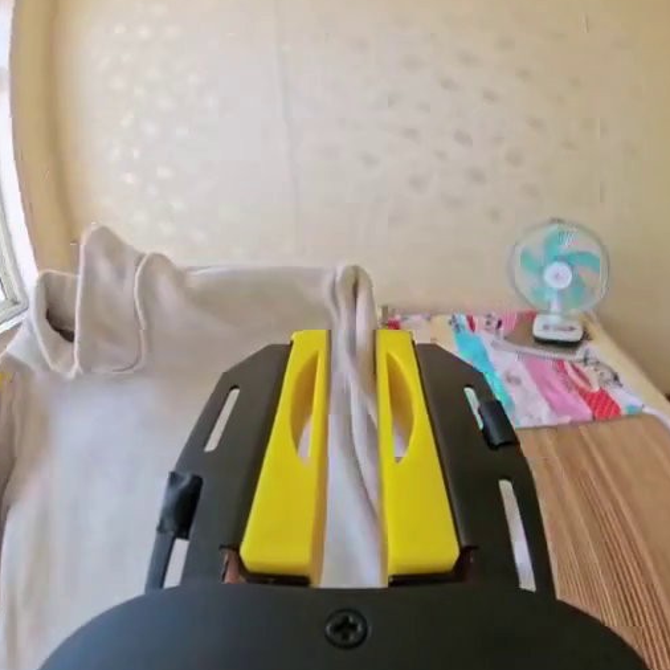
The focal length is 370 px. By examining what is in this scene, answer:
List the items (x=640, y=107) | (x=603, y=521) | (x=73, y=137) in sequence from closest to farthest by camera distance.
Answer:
(x=603, y=521) → (x=640, y=107) → (x=73, y=137)

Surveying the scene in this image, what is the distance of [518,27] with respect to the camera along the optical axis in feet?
3.755

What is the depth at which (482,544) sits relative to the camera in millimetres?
59

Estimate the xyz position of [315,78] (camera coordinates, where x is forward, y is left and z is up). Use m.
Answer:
(1.417, 0.091, 1.128)

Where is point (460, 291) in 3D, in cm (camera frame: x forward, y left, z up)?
(169.6, -59.4, 20.6)

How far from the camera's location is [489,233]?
1556 millimetres

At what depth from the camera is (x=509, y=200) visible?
1476 millimetres

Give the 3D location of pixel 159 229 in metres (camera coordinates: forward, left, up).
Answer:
(1.802, 0.930, 0.558)

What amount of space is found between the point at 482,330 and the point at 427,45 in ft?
4.144

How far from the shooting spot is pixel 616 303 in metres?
1.524

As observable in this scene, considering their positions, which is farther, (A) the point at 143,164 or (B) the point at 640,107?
(A) the point at 143,164

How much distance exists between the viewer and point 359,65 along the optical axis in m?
1.359

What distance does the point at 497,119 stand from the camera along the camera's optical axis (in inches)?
52.91

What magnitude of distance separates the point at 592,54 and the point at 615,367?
1.359 m

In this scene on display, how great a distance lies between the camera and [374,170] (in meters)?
1.540

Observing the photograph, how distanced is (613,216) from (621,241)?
131 millimetres

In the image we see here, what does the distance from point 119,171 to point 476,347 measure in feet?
6.494

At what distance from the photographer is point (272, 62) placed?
1413mm

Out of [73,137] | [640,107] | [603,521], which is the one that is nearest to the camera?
[603,521]

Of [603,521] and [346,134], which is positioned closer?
[603,521]

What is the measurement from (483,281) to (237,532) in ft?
5.817

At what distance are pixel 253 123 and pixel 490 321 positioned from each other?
141.8 centimetres
